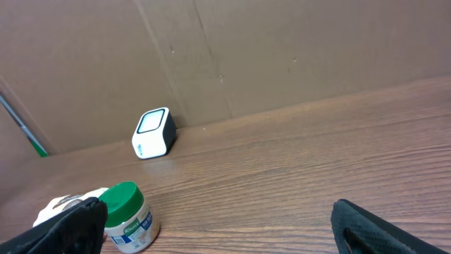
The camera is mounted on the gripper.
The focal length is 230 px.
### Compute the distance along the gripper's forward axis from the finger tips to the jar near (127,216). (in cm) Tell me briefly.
The jar near (127,216): 15.2 centimetres.

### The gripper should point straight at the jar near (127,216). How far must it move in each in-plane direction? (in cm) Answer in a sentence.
Slide 12.8 centimetres left and 16.2 centimetres down.

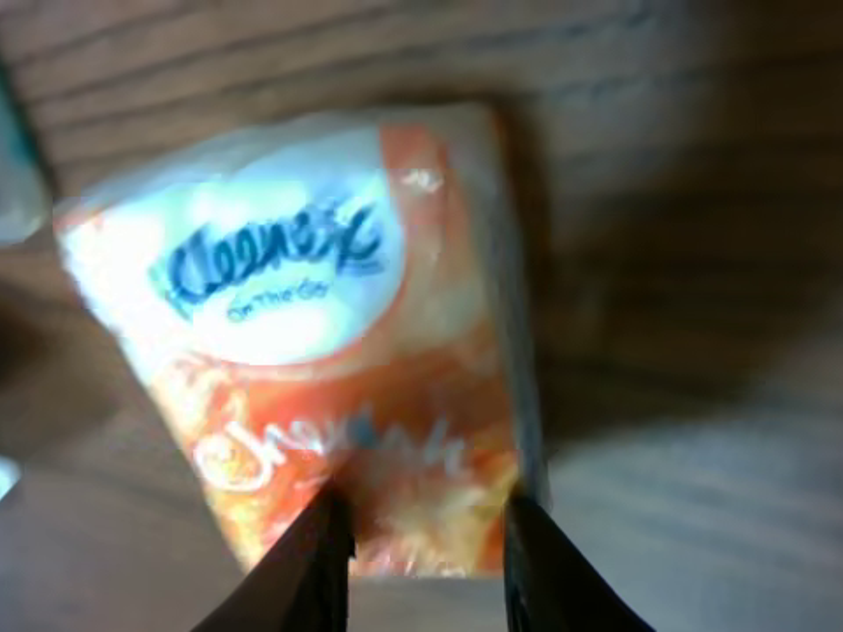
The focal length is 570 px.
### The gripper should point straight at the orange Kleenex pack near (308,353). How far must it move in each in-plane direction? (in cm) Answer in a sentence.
Slide 1.7 centimetres left and 3.5 centimetres up.

